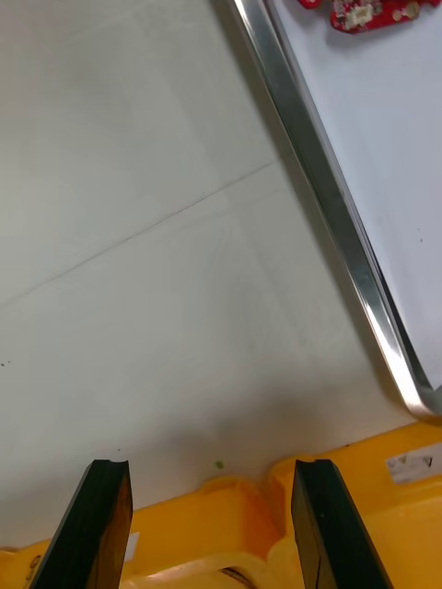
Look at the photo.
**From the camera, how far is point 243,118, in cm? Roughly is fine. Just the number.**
19

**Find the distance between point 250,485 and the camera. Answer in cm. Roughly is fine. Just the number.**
29

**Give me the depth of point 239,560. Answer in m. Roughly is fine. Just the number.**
0.23

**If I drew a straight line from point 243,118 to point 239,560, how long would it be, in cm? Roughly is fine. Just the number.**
27

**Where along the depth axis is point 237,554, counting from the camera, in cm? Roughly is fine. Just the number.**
23

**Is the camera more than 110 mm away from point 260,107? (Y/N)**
Y

